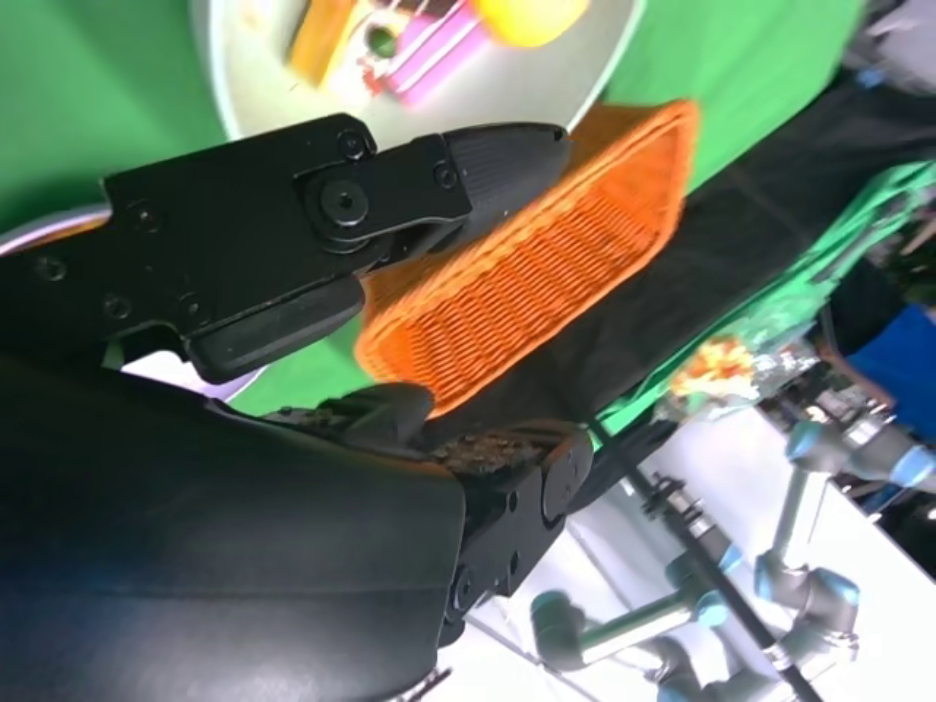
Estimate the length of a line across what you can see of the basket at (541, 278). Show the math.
Actual span ≈ 29.2 cm
Opposite edges: (372, 373), (695, 138)
Span in pixels = √((695 − 372)² + (373 − 138)²) = 399 px
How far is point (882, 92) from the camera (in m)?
0.937
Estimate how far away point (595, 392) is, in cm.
92.4
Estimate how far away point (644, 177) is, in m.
0.465
